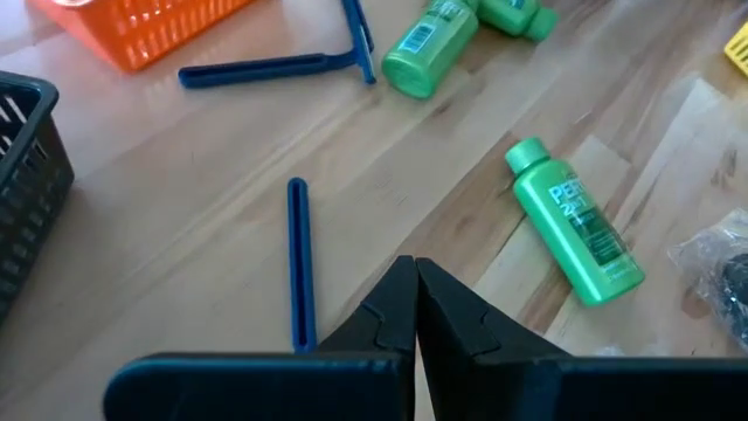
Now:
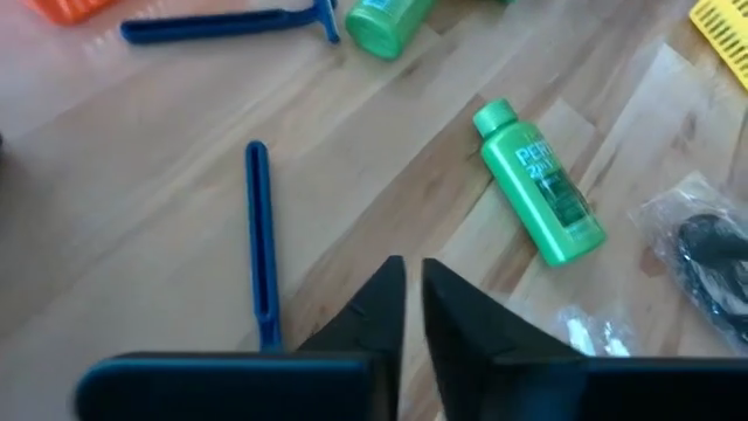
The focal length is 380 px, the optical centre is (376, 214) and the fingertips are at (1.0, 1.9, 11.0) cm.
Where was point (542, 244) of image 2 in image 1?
[577, 283]
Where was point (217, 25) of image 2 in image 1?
[263, 70]
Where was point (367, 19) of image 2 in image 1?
[402, 62]
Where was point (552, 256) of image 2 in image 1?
[587, 295]
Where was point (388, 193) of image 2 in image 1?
[422, 229]
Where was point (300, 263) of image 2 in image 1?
[338, 297]
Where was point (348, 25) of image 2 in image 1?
[384, 67]
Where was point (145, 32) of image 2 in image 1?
[199, 77]
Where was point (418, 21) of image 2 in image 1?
[450, 63]
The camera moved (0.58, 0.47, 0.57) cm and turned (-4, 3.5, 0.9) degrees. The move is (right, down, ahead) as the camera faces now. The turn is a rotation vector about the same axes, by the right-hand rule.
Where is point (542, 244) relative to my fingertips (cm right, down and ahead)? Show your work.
Match in image 1: (577, 283)
Lens distortion: small
Corrected for the turn = (577, 283) rotated by (4, -3.5, -0.9) degrees = (547, 251)
Disparity in y = 251 - 244 = 7 px, too small to triangulate
Depth ~ 20.7 cm
Right of the camera = (x - centre x) * depth / focal length = (542 - 376) * 20.7 / 380 = 9.0 cm
Down from the camera = (y - centre y) * depth / focal length = (244 - 214) * 20.7 / 380 = 1.6 cm
From the fingertips = (right, down, depth) - fingertips = (9.0, 1.6, 20.7) - (1.0, 1.9, 11.0) = (8.0, -0.3, 9.7) cm
Between the fingers? no
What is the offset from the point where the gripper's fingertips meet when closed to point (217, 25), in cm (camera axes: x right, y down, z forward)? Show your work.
Match in image 1: (263, 70)
Lens distortion: small
Corrected for the turn = (263, 70) rotated by (4, -3.5, -0.9) degrees = (231, 37)
Disparity in x = 231 - 217 = 14 px
Pixels from centre = 231 - 376 = -145 px
Depth = (focal length * move right - pixels from centre * move ahead) / disparity = (380 * 0.58 - (-145) * 0.57) / 14 = (220.4 - (-82.65)) / 14 = 303.05 / 14 = 21.6 cm
Right of the camera ~ -9.1 cm
Down from the camera ~ -10.9 cm
From the fingertips = (right, down, depth) - fingertips = (-9.1, -10.9, 21.6) - (1.0, 1.9, 11.0) = (-10.1, -12.8, 10.6) cm
Between the fingers? no
